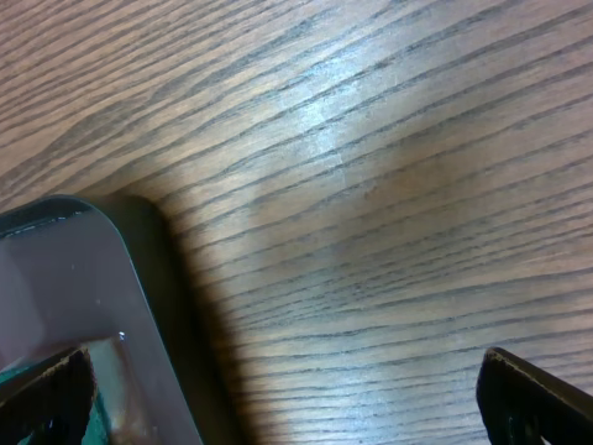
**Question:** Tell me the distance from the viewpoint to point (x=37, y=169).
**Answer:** 19.3 centimeters

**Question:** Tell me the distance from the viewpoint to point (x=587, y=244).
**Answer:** 15.7 centimeters

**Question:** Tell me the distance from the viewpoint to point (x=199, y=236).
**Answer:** 18.6 centimeters

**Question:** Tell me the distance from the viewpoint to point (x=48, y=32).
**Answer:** 17.5 centimeters

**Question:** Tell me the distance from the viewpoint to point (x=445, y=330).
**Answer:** 17.6 centimeters

